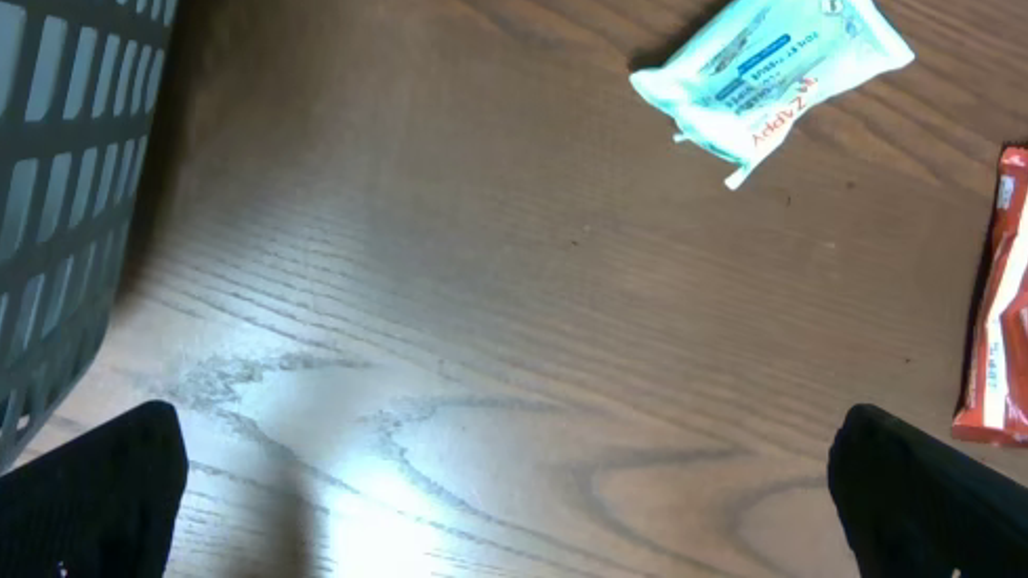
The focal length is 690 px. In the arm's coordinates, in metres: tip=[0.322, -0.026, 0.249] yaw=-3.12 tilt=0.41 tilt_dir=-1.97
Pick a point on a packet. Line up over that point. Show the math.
Packet: at (799, 40)
Spot straight below the gripper: (411, 223)
Offset right in the picture ≈ 0.190 m
Offset up in the picture ≈ 0.095 m
Picture right, in the arm's axes = (cos(yaw), sin(yaw)) = (cos(-3.12), sin(-3.12)) = (-1.000, -0.022)
Picture up, in the arm's axes = (-sin(yaw), cos(yaw)) = (0.022, -1.000)
Move = offset right × picture right + offset up × picture up = 0.190 × (-1.000, -0.022) + 0.095 × (0.022, -1.000) = (-0.188, -0.099) m
New position = tip + move = (0.322, -0.026) + (-0.188, -0.099) = (0.134, -0.125) m
Distance to move = √((-0.188)² + (-0.099)²) = 0.212 m
Lined up already (within 0.02 m)? 0.212 ≥ 0.02, so no
